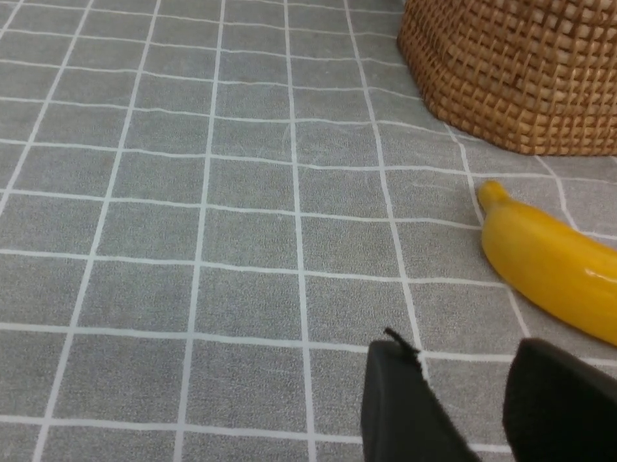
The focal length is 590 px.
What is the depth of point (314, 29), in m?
0.430
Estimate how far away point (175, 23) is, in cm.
42.2
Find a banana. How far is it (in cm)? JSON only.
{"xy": [580, 278], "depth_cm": 23.8}
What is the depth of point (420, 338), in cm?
24.3
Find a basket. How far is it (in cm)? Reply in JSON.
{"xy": [524, 58], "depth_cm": 30.8}
